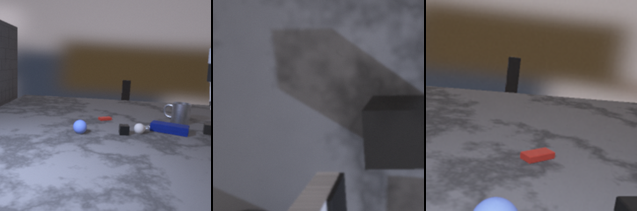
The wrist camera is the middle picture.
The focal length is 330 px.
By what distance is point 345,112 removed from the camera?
22.4 cm

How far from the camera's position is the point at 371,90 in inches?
8.44

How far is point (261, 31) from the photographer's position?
0.747ft

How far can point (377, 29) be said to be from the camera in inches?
7.98

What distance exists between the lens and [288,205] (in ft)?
0.841

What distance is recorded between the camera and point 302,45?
8.73 inches

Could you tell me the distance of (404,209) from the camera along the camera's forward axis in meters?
0.229
